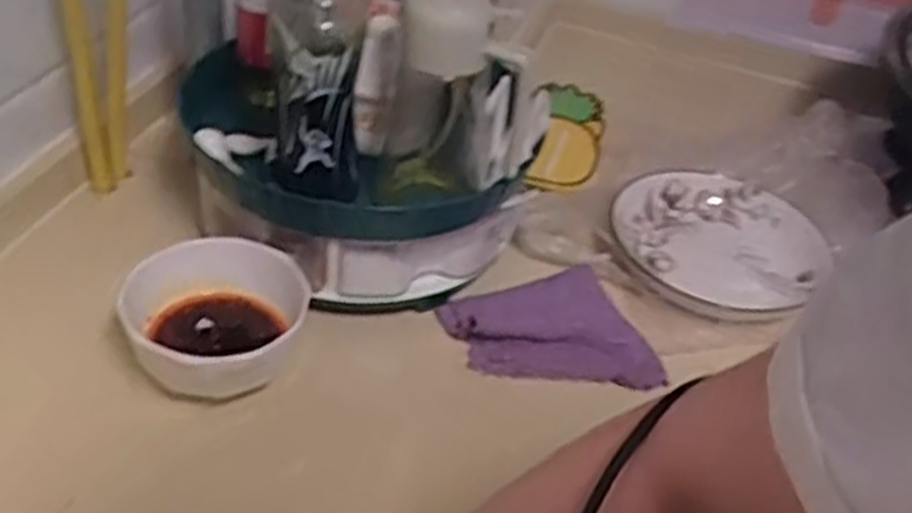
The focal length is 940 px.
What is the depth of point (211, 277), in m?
0.653
